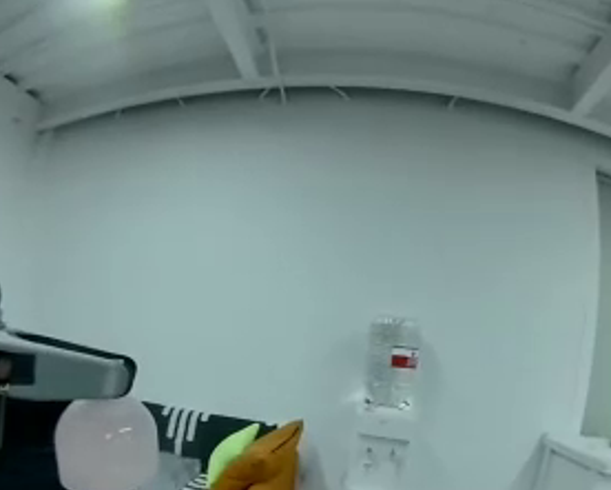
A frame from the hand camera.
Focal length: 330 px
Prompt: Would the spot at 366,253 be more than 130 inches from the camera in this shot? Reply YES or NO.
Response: NO

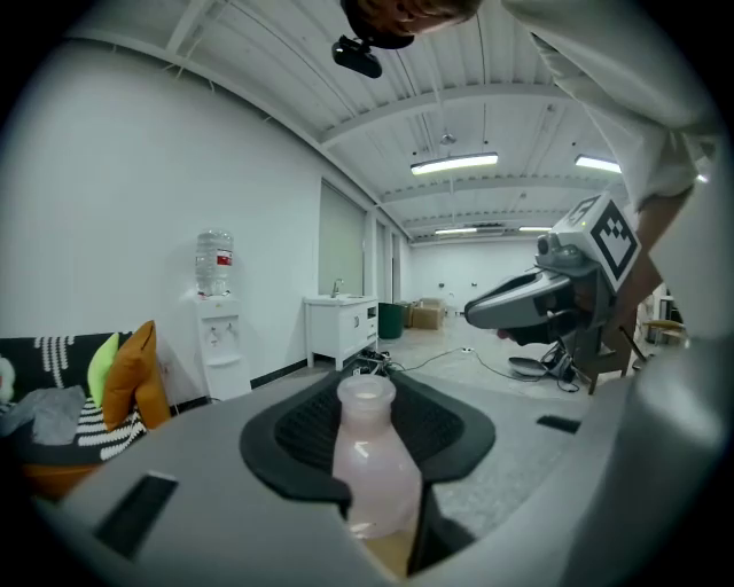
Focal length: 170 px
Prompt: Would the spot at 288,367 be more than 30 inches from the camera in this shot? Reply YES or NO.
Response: YES

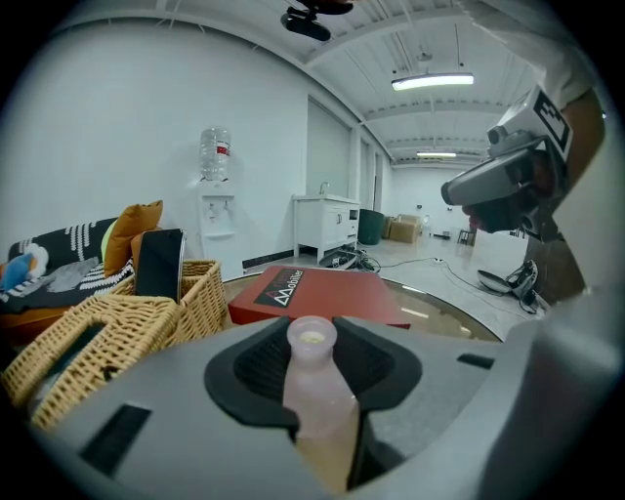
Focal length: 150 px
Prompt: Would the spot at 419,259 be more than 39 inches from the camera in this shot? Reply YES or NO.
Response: YES

